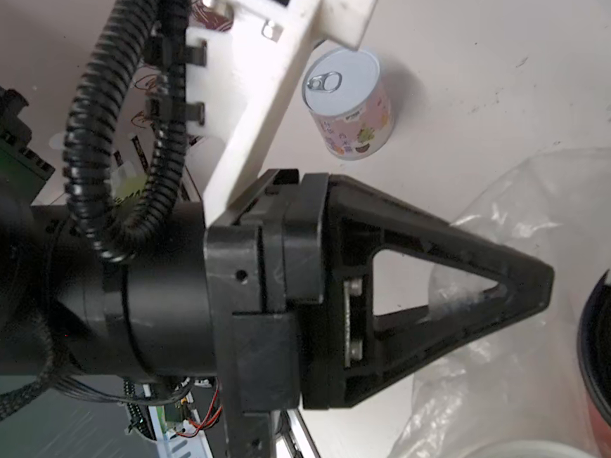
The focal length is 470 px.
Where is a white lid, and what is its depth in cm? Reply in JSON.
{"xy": [340, 80], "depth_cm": 43.1}
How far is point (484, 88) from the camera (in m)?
0.445
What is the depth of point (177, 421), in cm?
43.4
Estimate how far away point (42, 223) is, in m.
0.143
